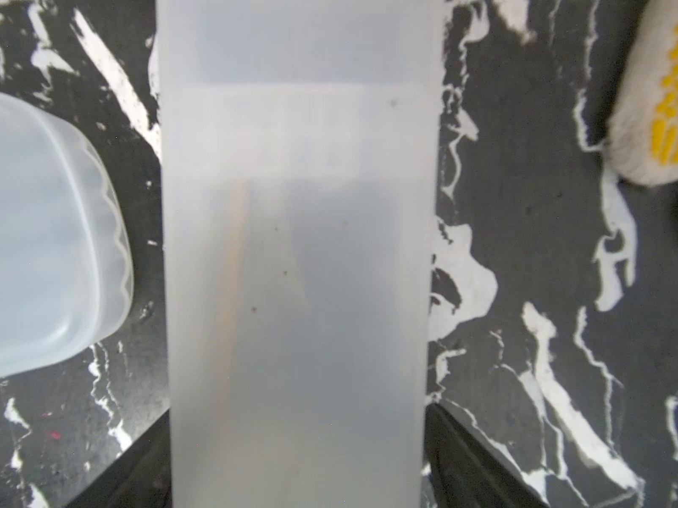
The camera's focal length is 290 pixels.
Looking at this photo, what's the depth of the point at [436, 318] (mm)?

about 102 millimetres

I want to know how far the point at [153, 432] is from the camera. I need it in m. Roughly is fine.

about 0.07 metres

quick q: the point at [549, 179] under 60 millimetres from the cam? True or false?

false

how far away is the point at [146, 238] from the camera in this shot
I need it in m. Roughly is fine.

about 0.09 metres

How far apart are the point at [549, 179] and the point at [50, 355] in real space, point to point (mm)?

about 166 millimetres

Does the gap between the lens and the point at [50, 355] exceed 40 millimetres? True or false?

true

